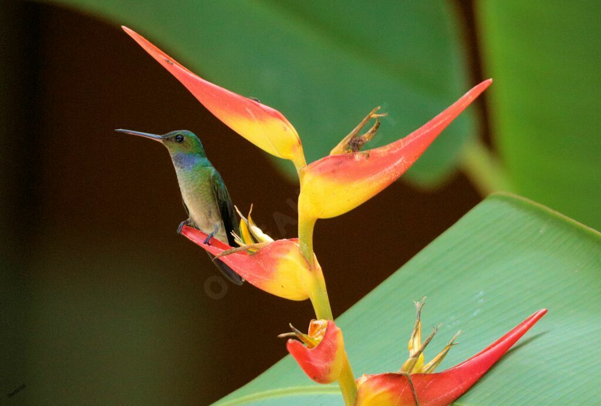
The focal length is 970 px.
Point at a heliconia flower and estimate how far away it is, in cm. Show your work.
Position in the image: (369, 167)
Opposite edges: (299, 208), (492, 80)
Size in pixels = sqrt((492 - 299)**2 + (208 - 80)**2) = 232 px
True size ~ 10.4 cm
Depth = focal length * true size / size in pixels = 970 * 10.4 / 232 = 43.5 cm
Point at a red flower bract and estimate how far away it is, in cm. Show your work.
Position in the image: (321, 355)
Opposite edges: (302, 369), (342, 340)
Size in pixels = sqrt((342 - 302)**2 + (369 - 340)**2) = 49 px
True size ~ 2.2 cm
Depth = focal length * true size / size in pixels = 970 * 2.2 / 49 = 43.6 cm
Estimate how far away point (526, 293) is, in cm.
58.7
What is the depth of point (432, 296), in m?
0.642
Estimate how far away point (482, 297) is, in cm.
60.3
